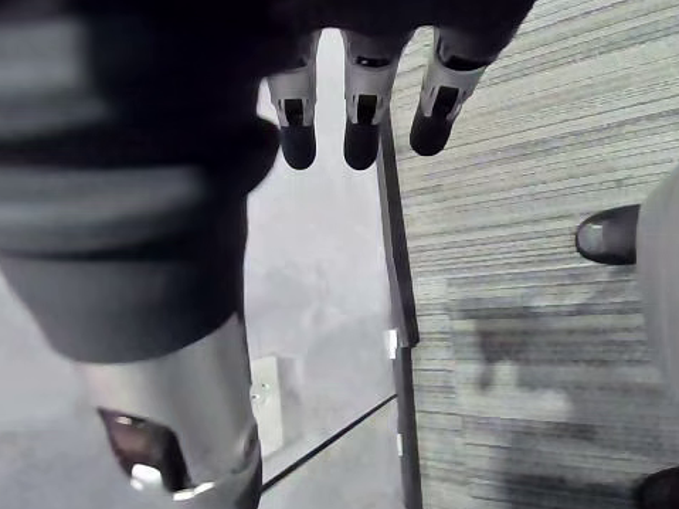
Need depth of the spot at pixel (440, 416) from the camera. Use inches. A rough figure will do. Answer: 25
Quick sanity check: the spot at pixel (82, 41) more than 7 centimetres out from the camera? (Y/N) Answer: N
